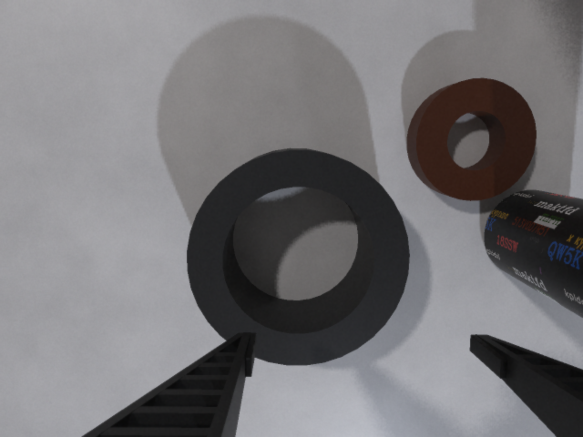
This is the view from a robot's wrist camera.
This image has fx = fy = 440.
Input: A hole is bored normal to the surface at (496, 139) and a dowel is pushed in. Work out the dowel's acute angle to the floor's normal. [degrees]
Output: 90
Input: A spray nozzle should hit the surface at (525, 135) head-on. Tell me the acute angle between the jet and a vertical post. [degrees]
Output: 0
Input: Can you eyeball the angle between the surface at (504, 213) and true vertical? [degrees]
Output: 0
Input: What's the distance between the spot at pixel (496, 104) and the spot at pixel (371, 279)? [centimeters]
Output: 11.7
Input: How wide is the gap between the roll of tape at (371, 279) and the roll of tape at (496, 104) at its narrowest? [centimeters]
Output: 2.6
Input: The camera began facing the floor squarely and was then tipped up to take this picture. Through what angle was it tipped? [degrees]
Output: 10
